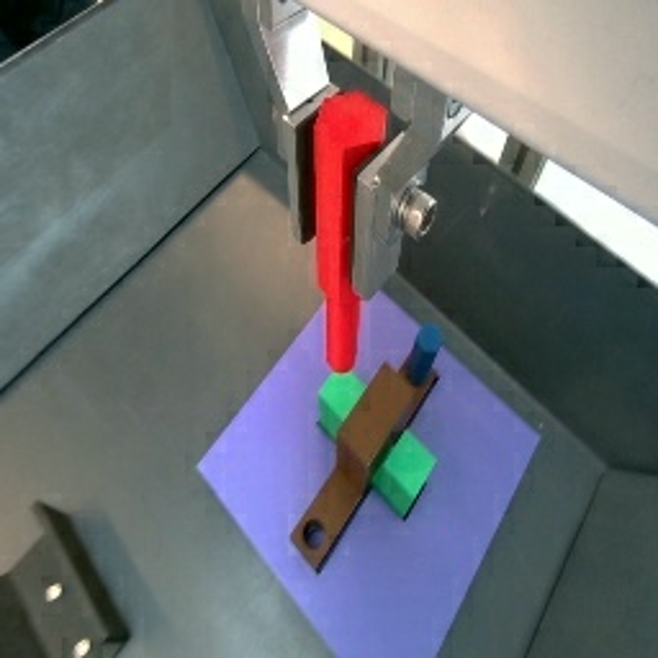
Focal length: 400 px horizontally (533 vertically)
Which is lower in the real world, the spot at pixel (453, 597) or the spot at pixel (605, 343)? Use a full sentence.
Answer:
Of the spot at pixel (453, 597) and the spot at pixel (605, 343), the spot at pixel (453, 597) is lower.
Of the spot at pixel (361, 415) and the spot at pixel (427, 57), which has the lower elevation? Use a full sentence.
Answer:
The one that's lower is the spot at pixel (361, 415).
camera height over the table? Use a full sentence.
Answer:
The camera is 42.3cm above the table.
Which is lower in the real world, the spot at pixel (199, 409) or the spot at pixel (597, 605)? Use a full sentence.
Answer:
The one that's lower is the spot at pixel (199, 409).
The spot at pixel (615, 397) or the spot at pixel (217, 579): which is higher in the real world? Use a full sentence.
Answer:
Of the spot at pixel (615, 397) and the spot at pixel (217, 579), the spot at pixel (615, 397) is higher.
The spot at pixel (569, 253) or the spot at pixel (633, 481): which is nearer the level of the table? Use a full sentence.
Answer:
Of the spot at pixel (569, 253) and the spot at pixel (633, 481), the spot at pixel (633, 481) is lower.
